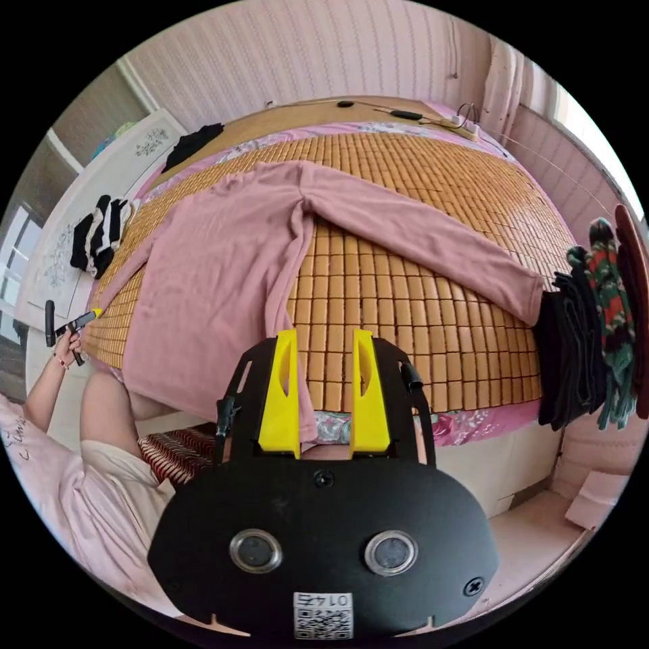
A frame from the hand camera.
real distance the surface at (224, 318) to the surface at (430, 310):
33.3cm
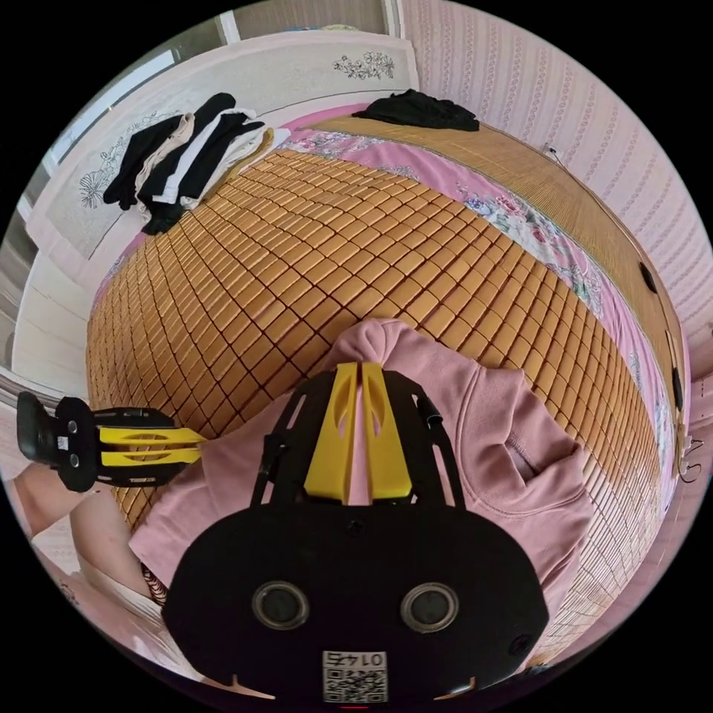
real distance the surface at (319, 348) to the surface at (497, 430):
20.2cm
